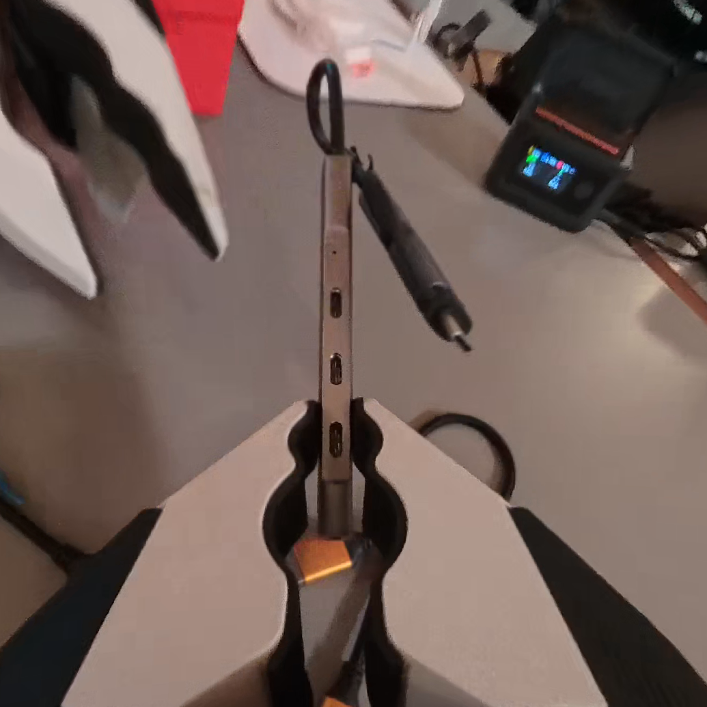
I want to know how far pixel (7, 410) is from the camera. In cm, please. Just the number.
19.0
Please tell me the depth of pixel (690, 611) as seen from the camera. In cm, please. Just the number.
21.4
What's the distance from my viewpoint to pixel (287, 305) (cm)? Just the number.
26.8
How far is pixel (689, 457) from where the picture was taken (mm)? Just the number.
278
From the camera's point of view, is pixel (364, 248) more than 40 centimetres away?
No.
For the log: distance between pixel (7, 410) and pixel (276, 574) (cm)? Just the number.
15.9
